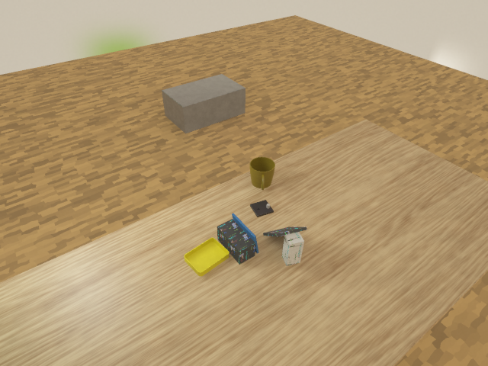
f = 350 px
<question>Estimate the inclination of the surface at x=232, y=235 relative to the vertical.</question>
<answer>89 deg</answer>
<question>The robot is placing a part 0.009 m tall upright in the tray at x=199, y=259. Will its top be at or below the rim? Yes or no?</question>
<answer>yes</answer>
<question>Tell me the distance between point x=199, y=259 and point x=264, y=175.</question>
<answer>0.403 m</answer>
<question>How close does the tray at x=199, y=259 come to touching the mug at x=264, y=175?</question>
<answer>0.276 m</answer>
